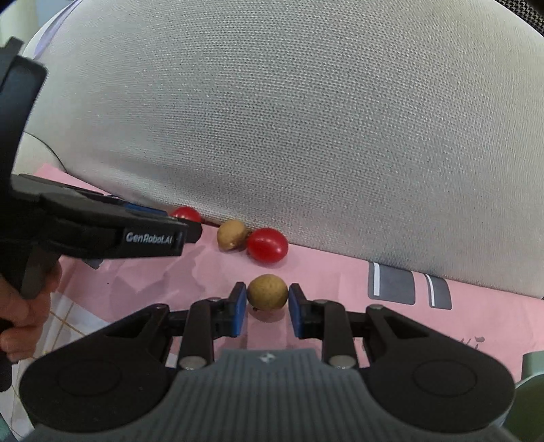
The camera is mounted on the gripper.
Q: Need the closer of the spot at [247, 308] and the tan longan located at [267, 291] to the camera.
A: Going with the tan longan located at [267, 291].
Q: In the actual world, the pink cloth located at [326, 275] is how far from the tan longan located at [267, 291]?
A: Roughly 3.3 in in a straight line.
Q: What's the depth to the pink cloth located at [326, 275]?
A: Estimated at 8.3 in.
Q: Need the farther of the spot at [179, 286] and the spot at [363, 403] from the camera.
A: The spot at [179, 286].
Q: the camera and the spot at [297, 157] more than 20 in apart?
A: No
